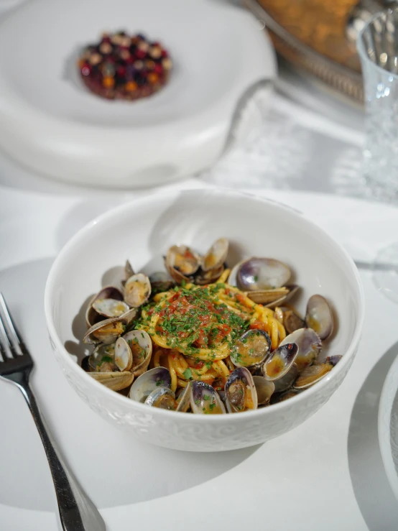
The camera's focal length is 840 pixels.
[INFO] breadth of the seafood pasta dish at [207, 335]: 15.1 centimetres
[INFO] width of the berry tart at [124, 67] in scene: 8.5 centimetres
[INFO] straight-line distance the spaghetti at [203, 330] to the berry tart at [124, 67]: 33.6 centimetres
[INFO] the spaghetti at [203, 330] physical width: 7.7 centimetres
